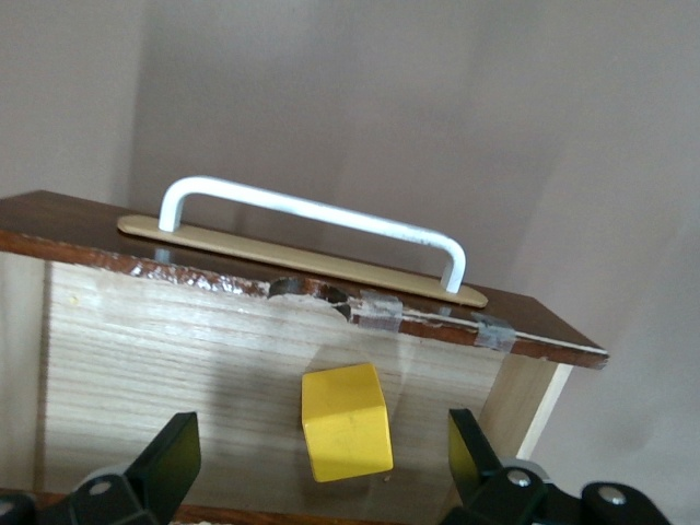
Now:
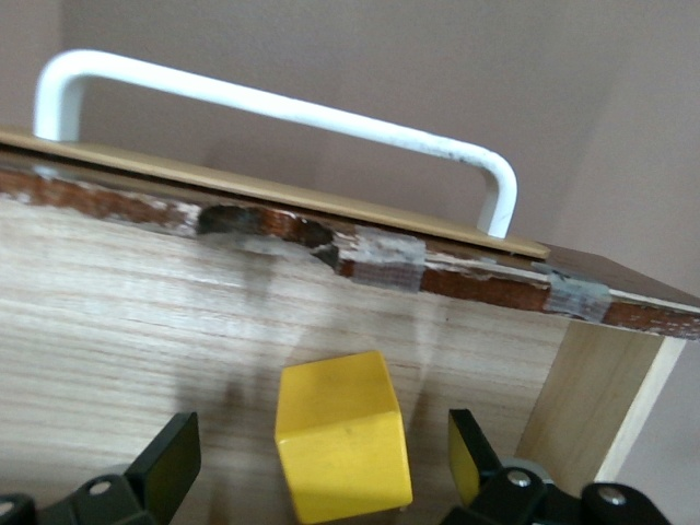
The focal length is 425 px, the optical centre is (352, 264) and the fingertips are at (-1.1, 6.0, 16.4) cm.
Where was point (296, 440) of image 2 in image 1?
[316, 424]
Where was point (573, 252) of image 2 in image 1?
[512, 296]
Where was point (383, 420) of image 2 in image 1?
[374, 411]
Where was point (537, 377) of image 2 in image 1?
[486, 384]
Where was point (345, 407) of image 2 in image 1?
[349, 402]
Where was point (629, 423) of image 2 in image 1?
[539, 416]
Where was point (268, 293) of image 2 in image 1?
[295, 322]
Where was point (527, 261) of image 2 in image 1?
[470, 310]
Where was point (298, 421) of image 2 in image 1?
[316, 411]
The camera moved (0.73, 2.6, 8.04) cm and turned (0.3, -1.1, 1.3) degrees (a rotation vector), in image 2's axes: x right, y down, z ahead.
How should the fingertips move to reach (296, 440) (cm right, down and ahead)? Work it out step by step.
Match in image 1: (316, 424)
Lens distortion: small
Without the rotation = (316, 424) rotated by (-0.3, 1.1, -1.3) degrees = (328, 427)
Parallax in x = 328 - 296 = 32 px
Pixels from centre = 328 - 352 = -24 px
Depth = (focal length * move right - pixels from centre * move ahead) / parallax = (425 * 0.73 - (-24) * 8.04) / 32 = (310.25 - (-192.96)) / 32 = 503.21 / 32 = 15.7 cm
Right of the camera = (x - centre x) * depth / focal length = (296 - 352) * 15.7 / 425 = -2.1 cm
Down from the camera = (y - centre y) * depth / focal length = (440 - 264) * 15.7 / 425 = 6.5 cm
Offset = (right, down, depth) - fingertips = (-2.1, 6.5, 15.7) - (-1.1, 6.0, 16.4) = (-1.0, 0.5, -0.7) cm
Between the fingers? yes
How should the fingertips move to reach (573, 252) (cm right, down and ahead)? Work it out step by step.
Match in image 1: (512, 296)
Lens distortion: small
Without the rotation = (512, 296) rotated by (-0.3, 1.1, -1.3) degrees = (522, 295)
Parallax in x = 522 - 573 = -51 px
Pixels from centre = 522 - 352 = 170 px
Depth = (focal length * move right - pixels from centre * move ahead) / parallax = (425 * 0.73 - 170 * 8.04) / (-51) = (310.25 - 1366.8) / (-51) = -1056.55 / (-51) = 20.7 cm
Right of the camera = (x - centre x) * depth / focal length = (573 - 352) * 20.7 / 425 = 10.8 cm
Down from the camera = (y - centre y) * depth / focal length = (252 - 264) * 20.7 / 425 = -0.6 cm
Offset = (right, down, depth) - fingertips = (10.8, -0.6, 20.7) - (-1.1, 6.0, 16.4) = (11.9, -6.6, 4.3) cm
Between the fingers? no
